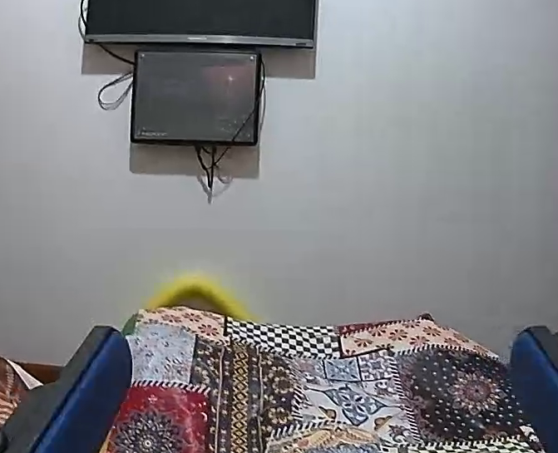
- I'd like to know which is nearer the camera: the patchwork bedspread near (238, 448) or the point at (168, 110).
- The patchwork bedspread near (238, 448).
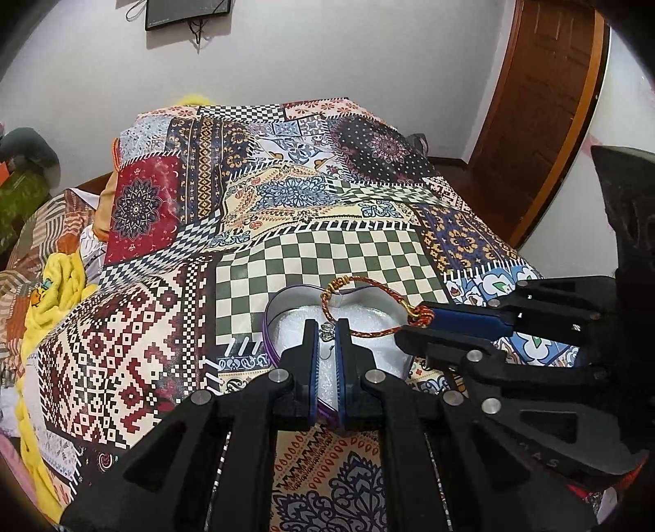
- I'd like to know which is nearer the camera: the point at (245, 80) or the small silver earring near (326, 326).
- The small silver earring near (326, 326).
